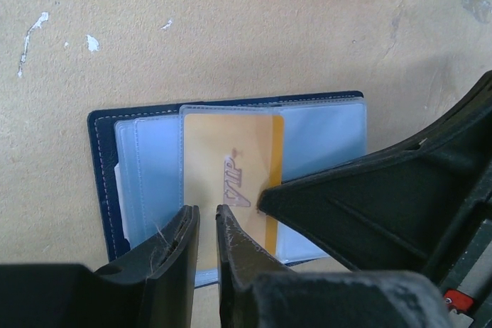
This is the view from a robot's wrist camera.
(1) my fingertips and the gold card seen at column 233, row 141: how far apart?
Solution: About 1.7 in
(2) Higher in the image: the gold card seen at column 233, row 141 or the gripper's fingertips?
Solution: The gold card seen at column 233, row 141
